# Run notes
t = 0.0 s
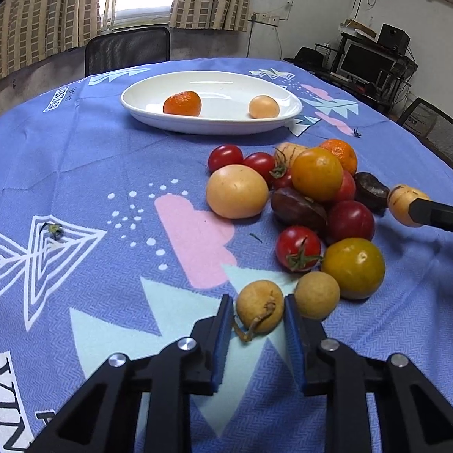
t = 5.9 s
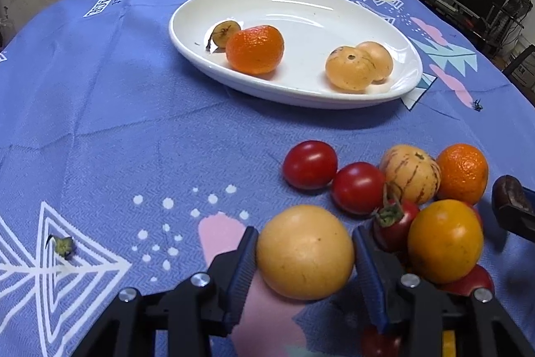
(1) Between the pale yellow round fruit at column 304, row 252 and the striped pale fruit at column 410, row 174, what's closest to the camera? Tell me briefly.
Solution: Should be the pale yellow round fruit.
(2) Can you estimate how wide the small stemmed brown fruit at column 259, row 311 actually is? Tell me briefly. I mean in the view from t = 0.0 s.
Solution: 25mm or so.
